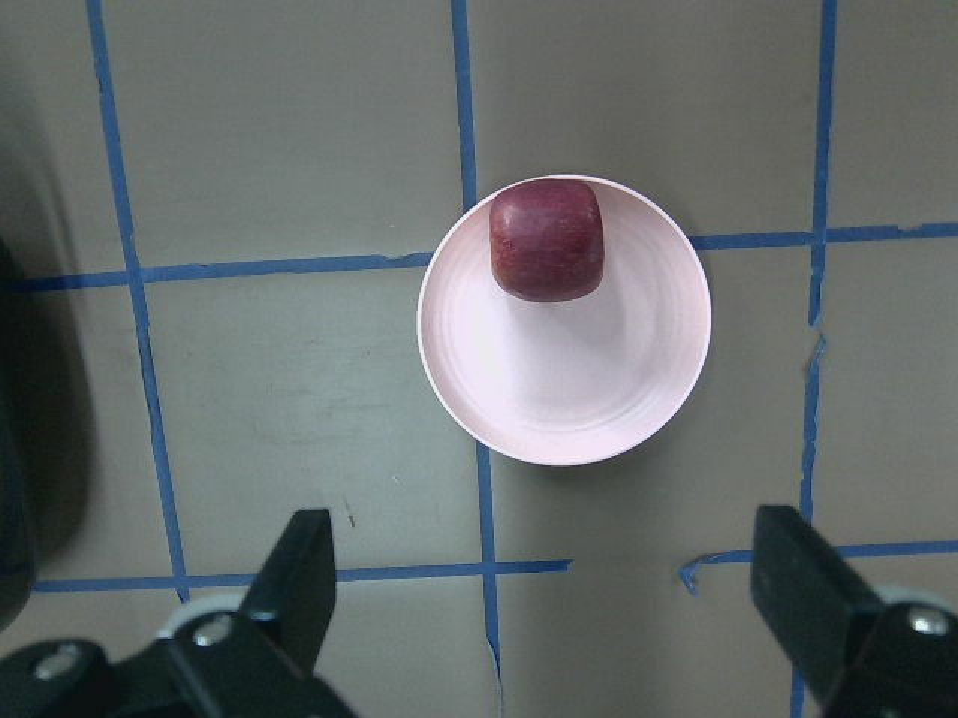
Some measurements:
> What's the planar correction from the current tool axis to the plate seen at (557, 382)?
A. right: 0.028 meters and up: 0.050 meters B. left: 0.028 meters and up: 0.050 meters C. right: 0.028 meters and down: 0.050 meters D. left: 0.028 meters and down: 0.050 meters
C.
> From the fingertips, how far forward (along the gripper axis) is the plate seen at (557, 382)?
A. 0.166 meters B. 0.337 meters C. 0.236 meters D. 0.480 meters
B.
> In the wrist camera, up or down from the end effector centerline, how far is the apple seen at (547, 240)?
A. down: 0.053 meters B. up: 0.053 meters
B.
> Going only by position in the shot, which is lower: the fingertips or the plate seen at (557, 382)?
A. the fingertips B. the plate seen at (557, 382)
A.
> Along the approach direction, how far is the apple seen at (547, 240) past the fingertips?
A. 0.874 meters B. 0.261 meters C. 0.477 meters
B.
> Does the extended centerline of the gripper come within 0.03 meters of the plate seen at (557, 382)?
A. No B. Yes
A.
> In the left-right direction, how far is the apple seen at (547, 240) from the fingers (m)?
Right: 0.015 meters.
